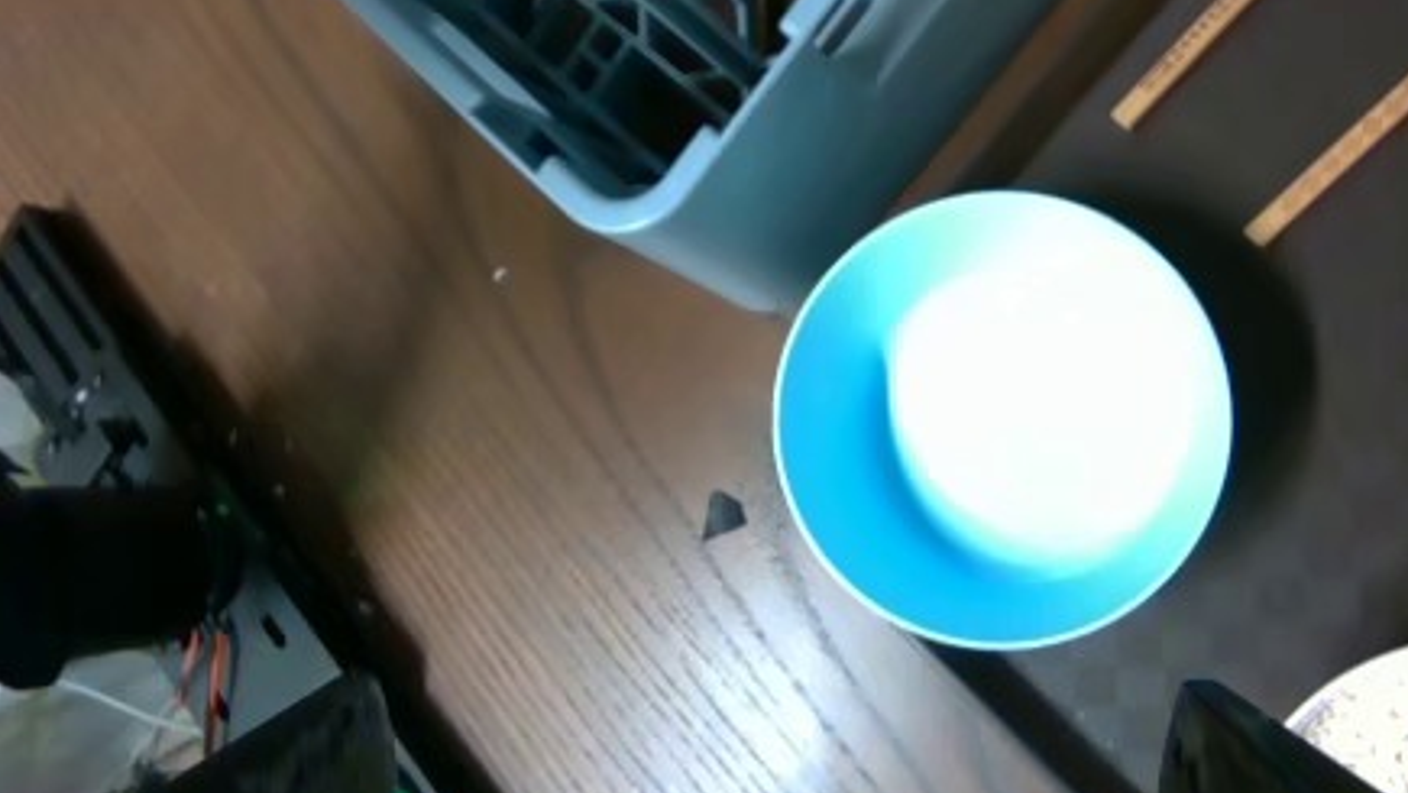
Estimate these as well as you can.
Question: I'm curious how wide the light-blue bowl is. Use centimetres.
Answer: 11.8cm.

